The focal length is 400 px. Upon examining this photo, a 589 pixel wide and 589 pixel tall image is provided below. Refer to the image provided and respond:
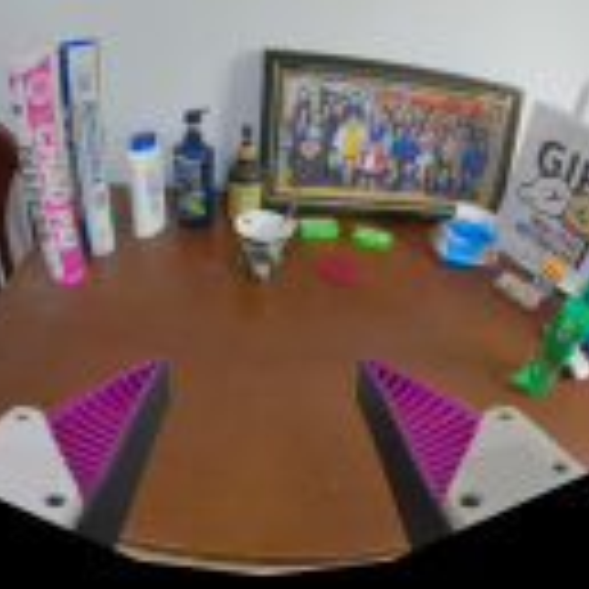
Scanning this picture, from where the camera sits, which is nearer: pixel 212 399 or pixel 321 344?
pixel 212 399

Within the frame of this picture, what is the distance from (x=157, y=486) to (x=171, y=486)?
0.016 meters

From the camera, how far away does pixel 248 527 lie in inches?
15.44

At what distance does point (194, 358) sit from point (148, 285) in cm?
18.1

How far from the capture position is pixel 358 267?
768mm

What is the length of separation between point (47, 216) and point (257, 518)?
524 mm

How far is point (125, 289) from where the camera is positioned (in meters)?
0.649

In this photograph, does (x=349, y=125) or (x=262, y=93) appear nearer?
(x=262, y=93)

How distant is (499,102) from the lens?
769mm

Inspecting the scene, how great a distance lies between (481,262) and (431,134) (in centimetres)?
30.6

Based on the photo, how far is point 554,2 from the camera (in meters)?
0.626

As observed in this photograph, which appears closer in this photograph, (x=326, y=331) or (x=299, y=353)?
(x=299, y=353)

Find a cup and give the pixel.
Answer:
(267, 239)

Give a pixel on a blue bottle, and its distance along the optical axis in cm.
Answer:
(194,171), 71.3 cm

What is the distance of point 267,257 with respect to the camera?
26.66 inches

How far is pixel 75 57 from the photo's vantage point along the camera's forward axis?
0.454 metres

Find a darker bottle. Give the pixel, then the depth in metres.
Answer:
[244, 175], 0.745 metres

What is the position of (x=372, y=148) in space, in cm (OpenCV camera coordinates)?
(17.4, -31.2, 82.0)

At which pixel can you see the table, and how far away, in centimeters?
(257, 390), 54.2 centimeters

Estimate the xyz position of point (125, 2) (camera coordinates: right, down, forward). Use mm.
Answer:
(-357, -603, 620)

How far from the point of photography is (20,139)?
44.3cm

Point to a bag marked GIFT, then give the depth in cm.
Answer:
(573,189), 65.7 cm
